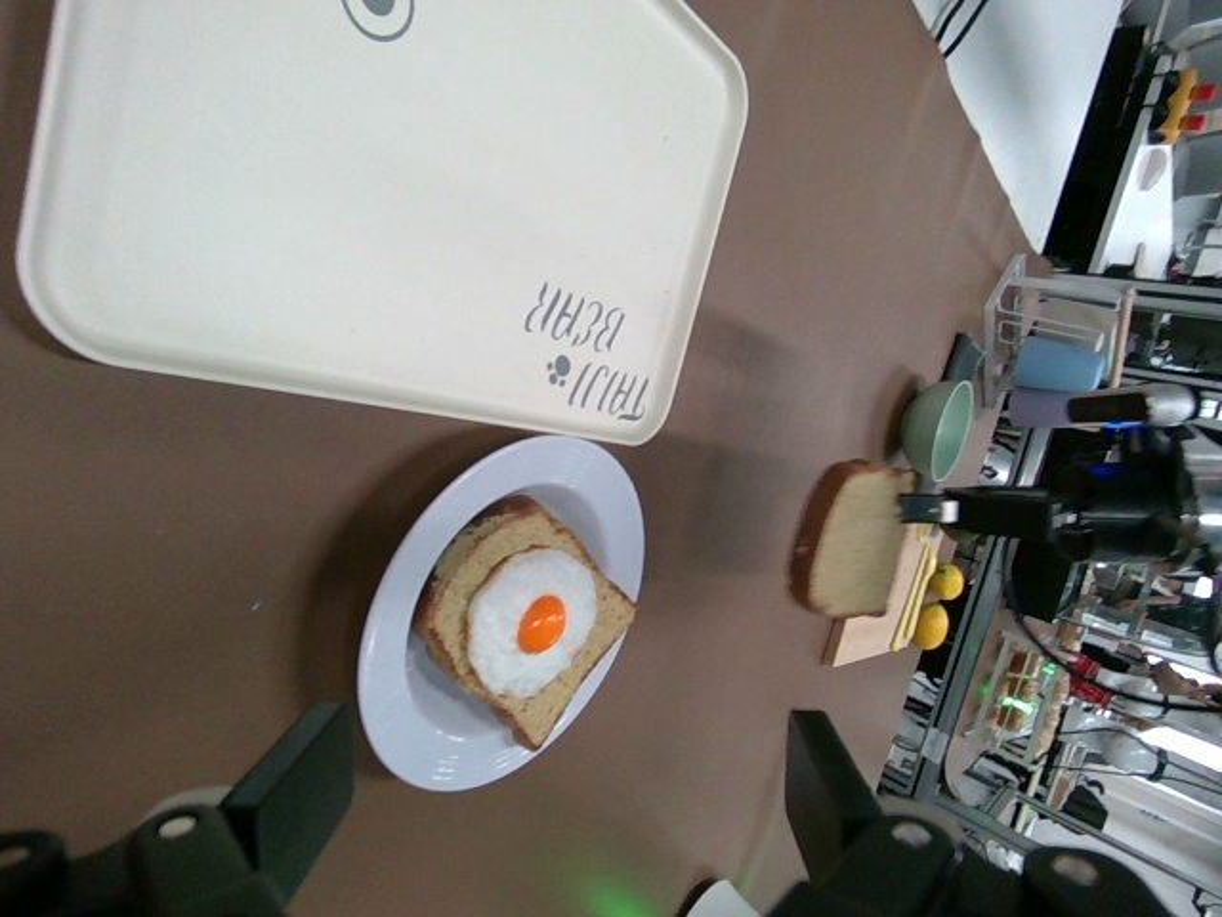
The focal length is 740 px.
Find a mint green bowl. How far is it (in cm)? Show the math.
Pixel: (936, 425)
Endpoints: (920, 471), (950, 381)
Size in pixels = sqrt((950 - 920)^2 + (471 - 381)^2) = 95 px
Actual size: about 11.7 cm
Depth = focal length * actual size / size in pixels = 740 * 11.7 / 95 = 91.1 cm
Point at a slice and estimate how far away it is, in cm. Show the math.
Pixel: (516, 526)
Endpoints: (458, 683), (586, 550)
Size in pixels = sqrt((586 - 458)^2 + (683 - 550)^2) = 185 px
Actual size: about 10.7 cm
Depth = focal length * actual size / size in pixels = 740 * 10.7 / 185 = 42.8 cm
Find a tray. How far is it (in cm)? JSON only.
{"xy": [440, 209], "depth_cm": 35.8}
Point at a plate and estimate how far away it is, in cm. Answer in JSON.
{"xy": [434, 736], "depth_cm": 41.3}
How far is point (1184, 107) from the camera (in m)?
1.671
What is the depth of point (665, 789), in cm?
70.8
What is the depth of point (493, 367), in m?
0.410
